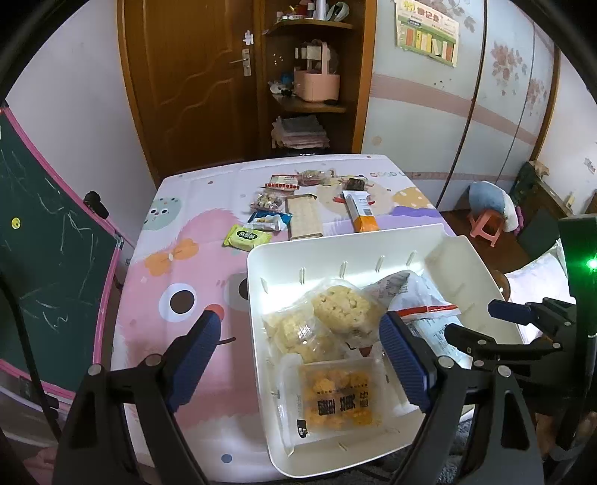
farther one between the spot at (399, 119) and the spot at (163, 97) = The spot at (163, 97).
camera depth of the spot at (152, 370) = 0.07 m.
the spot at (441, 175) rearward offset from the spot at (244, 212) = 0.78 m.
